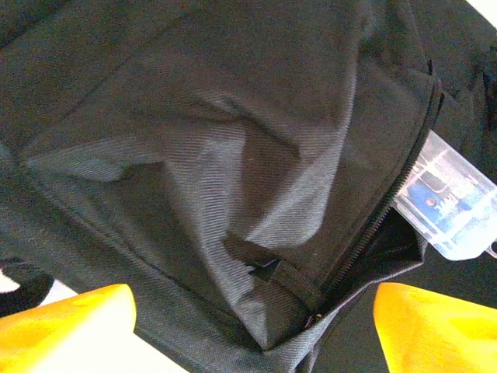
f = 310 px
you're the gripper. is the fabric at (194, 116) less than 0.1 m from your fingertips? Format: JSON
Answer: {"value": true}
